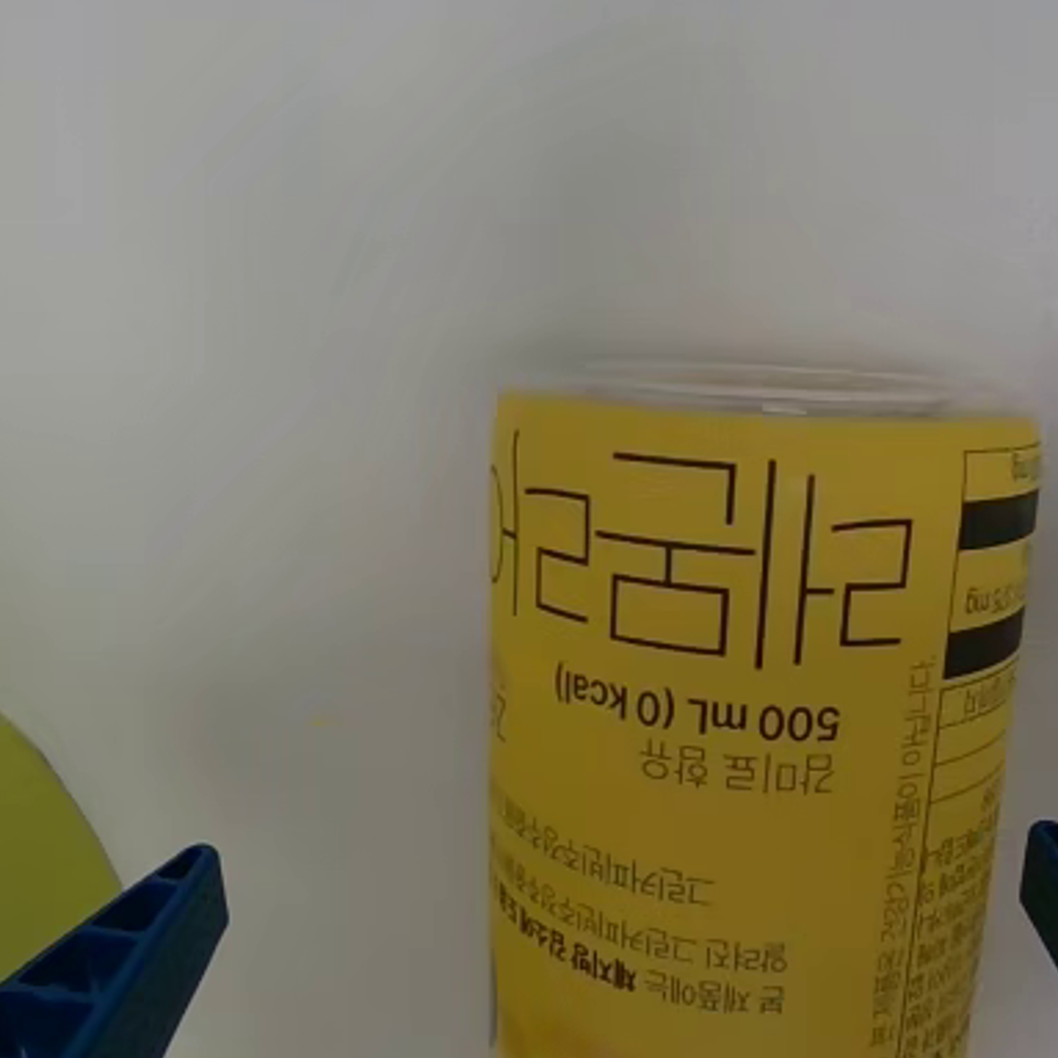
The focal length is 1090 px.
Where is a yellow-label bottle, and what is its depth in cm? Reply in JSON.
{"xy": [747, 749], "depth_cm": 10.7}
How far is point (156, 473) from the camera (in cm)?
20.6
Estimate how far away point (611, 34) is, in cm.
16.1
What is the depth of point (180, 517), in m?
0.206
